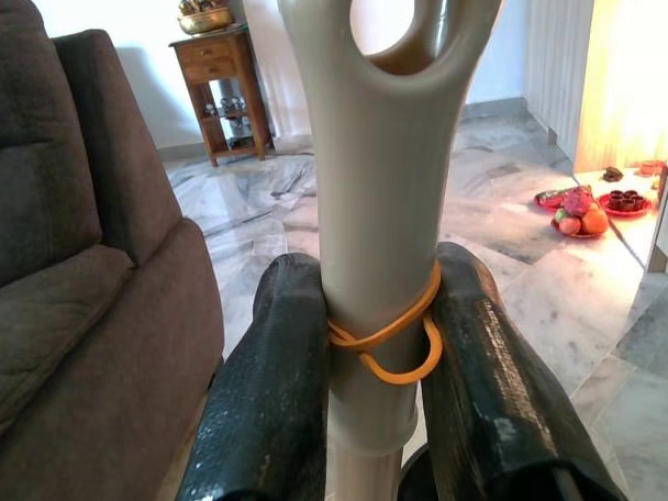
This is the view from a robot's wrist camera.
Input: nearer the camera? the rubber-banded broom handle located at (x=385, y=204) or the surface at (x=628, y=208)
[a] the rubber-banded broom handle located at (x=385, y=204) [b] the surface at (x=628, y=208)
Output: [a] the rubber-banded broom handle located at (x=385, y=204)
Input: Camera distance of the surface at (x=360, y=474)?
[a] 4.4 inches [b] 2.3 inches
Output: [a] 4.4 inches
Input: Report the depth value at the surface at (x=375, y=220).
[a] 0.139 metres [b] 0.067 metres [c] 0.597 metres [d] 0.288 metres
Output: [b] 0.067 metres
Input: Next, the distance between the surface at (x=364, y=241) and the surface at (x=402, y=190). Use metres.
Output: 0.010 metres
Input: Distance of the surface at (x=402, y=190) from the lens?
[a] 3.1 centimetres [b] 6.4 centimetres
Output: [b] 6.4 centimetres
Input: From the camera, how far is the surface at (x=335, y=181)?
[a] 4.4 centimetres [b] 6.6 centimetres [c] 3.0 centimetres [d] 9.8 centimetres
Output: [b] 6.6 centimetres
